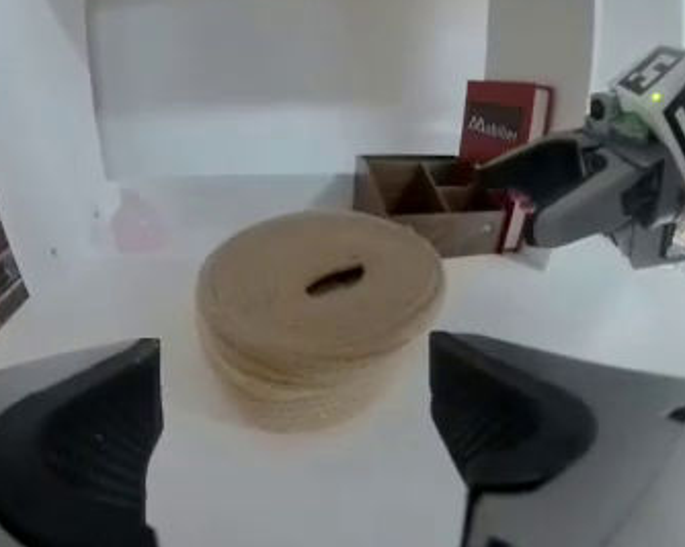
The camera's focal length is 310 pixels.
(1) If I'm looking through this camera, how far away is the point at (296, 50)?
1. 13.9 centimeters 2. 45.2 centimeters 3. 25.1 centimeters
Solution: 2.
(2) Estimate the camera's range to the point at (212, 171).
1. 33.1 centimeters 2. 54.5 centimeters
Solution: 2.
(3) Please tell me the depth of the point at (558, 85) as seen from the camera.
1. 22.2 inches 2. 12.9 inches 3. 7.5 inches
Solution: 2.
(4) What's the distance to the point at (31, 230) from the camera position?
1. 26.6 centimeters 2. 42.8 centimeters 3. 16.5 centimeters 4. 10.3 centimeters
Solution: 1.
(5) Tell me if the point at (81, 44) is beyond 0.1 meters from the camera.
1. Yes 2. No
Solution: 1.
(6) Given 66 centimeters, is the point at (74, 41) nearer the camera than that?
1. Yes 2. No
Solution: 1.
